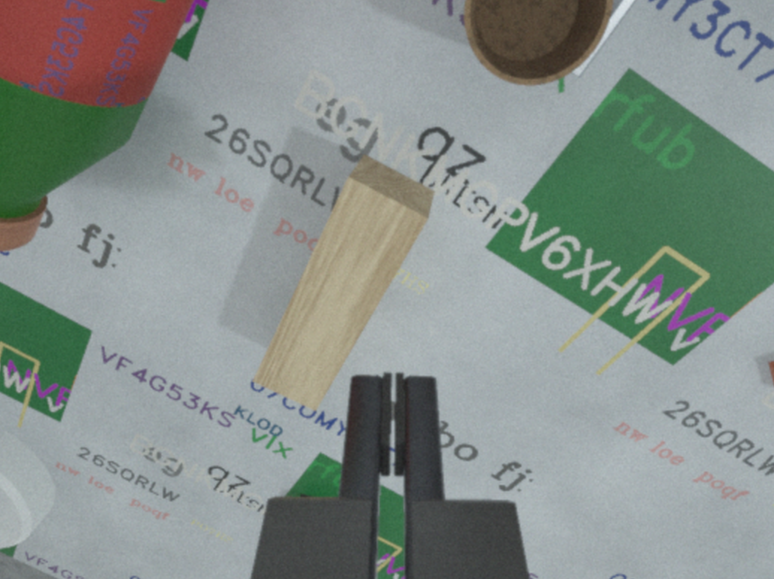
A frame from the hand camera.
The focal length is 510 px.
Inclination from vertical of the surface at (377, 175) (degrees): 0°
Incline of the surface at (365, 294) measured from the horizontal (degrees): 0°
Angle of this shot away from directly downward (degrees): 32°
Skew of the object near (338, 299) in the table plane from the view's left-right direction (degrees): 64°
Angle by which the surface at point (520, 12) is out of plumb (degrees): 90°
